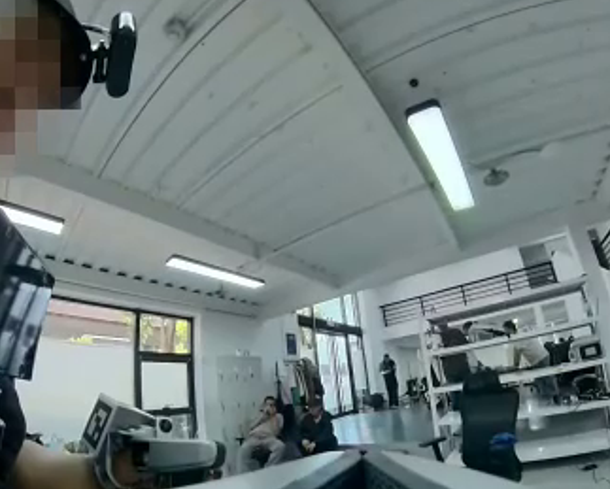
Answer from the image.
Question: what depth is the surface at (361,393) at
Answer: It's roughly 533.5 centimeters from the lens.

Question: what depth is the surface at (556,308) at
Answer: It's roughly 599.2 centimeters from the lens.

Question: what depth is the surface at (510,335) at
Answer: It's roughly 229.9 centimeters from the lens.

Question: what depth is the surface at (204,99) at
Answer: It's roughly 171.4 centimeters from the lens.

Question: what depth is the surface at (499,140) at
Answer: It's roughly 195.9 centimeters from the lens.

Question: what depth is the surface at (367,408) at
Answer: It's roughly 521.0 centimeters from the lens.

